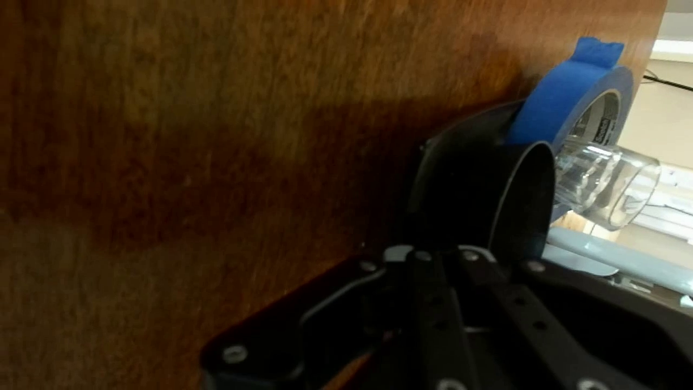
1. How far away from the viewer does the spot at (100, 286) sit?
About 11.6 cm.
2. How far away from the viewer does the spot at (478, 73) sit?
About 21.3 cm.
3. How far away from the viewer does the spot at (96, 172) sit?
About 10.6 cm.
4. How far away from the viewer does the spot at (82, 324) sit?
About 11.7 cm.
5. How far away from the viewer does the spot at (344, 103) sit?
About 15.6 cm.
